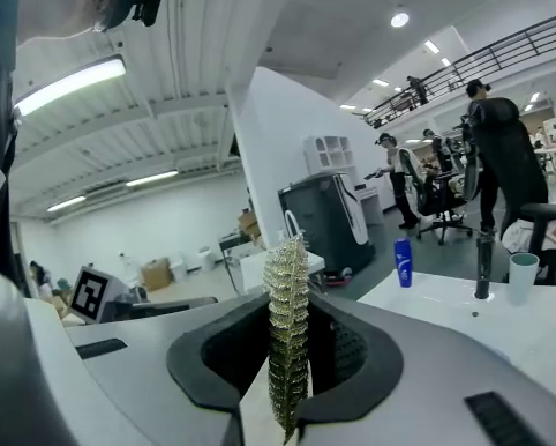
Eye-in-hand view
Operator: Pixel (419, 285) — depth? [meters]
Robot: 0.483
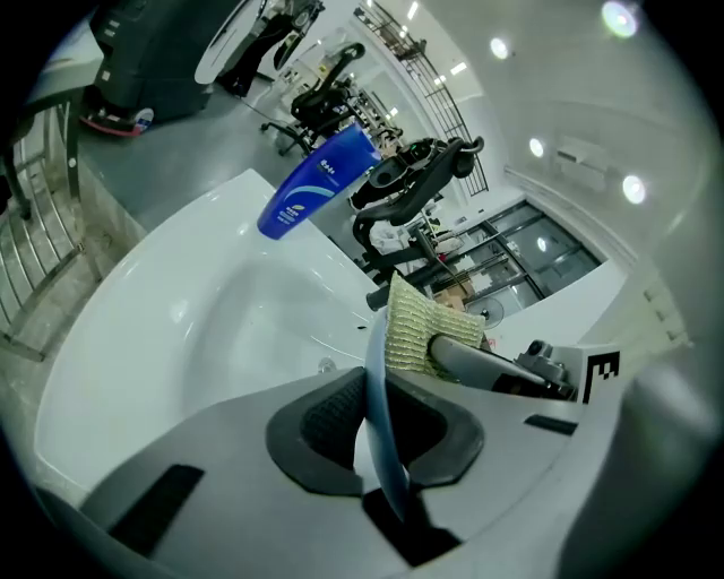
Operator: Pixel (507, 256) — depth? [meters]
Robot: 3.709
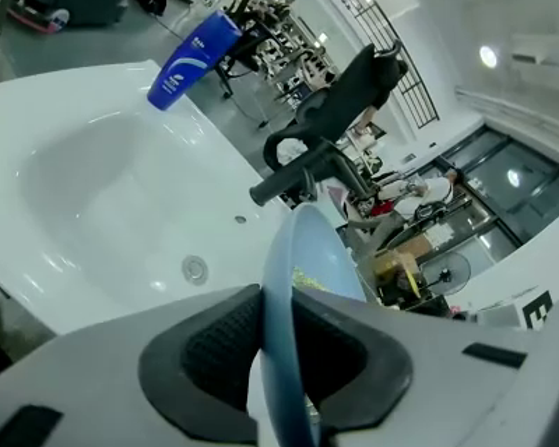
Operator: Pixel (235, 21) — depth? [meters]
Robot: 1.174
